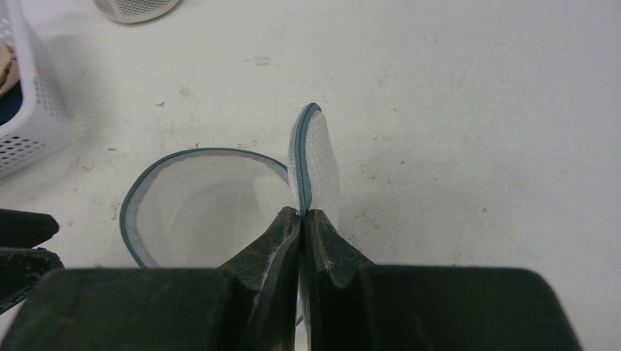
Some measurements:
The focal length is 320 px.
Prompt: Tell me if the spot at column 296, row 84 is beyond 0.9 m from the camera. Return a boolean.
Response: false

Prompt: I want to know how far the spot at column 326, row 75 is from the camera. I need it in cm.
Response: 44.4 cm.

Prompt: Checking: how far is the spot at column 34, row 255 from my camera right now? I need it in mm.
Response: That's 132 mm.

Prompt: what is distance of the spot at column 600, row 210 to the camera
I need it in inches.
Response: The camera is 13.6 in from the spot at column 600, row 210.

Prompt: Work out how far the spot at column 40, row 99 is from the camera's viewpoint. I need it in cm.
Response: Roughly 38.9 cm.

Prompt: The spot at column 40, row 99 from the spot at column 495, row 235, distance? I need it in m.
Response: ~0.564 m

